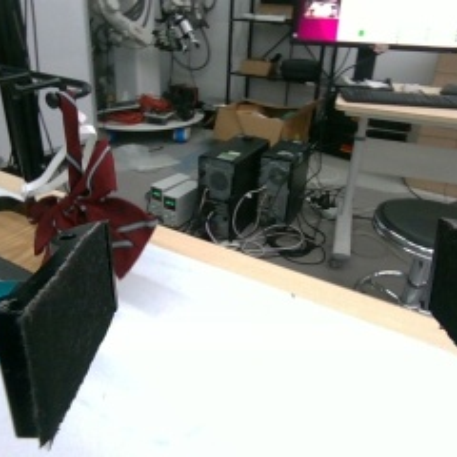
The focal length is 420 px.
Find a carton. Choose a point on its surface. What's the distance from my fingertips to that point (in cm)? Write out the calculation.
Where the fingertips would meet: at (260, 252), depth ≈ 11.2 cm
Carton: at (275, 122), depth ≈ 260.5 cm
Ahead = object depth - fingertip depth = 260.5 - 11.2 = 249.3 cm
Right of the fingertips ≈ 28.7 cm
Down from the fingertips ≈ -66.7 cm
Distance = √(ahead² + right² + down²) = √(249.3² + 28.7² + (-66.7)²) = 259.7 cm
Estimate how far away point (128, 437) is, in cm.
27.8
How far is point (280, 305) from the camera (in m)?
0.410
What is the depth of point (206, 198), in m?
1.792
